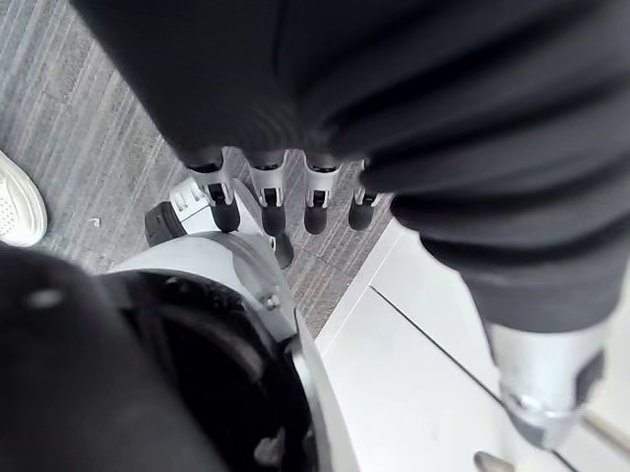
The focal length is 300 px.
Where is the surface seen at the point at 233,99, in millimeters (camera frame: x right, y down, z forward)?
(-21, -34, 71)

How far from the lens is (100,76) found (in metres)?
0.495

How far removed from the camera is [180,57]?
6.1cm

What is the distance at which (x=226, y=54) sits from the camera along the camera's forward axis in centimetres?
5.9

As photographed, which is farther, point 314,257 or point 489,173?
point 314,257

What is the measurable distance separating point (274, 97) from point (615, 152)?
0.074 m

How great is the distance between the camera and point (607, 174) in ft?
0.212

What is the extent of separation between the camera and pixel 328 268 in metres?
0.617

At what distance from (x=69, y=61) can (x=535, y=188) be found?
0.690 m

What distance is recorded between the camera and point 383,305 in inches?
18.40

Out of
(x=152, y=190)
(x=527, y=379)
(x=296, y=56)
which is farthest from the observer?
(x=152, y=190)

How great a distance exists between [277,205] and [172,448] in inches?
7.39

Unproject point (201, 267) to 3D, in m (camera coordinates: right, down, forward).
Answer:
(-0.042, 0.008, 0.103)

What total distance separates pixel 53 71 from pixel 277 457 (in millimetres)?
689

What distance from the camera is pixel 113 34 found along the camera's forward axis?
0.188 ft

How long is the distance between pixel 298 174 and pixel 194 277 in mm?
499

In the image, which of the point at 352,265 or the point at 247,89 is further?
the point at 352,265

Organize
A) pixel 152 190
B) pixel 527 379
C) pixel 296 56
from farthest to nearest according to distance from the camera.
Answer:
pixel 152 190
pixel 527 379
pixel 296 56

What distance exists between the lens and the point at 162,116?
7.8 cm

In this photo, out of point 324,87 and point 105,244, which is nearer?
point 324,87

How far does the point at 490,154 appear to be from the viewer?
6.6 cm

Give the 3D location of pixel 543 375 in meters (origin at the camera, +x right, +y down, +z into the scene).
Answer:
(0.080, 0.048, 0.109)

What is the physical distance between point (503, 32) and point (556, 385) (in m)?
0.121
